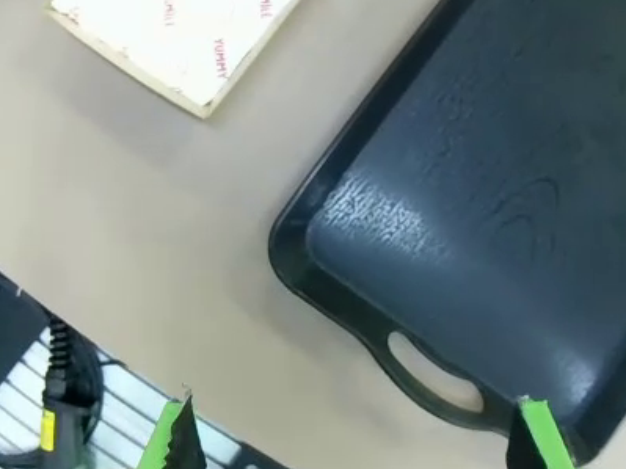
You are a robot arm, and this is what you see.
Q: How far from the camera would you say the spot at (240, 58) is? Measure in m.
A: 0.341m.
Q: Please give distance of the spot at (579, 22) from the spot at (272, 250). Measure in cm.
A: 26.5cm.
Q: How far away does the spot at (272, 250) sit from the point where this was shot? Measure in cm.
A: 32.7cm.
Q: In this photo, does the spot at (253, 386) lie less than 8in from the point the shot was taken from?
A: No.
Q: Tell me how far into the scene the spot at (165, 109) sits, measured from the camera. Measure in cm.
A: 34.3cm.
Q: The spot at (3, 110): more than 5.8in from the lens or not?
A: Yes.
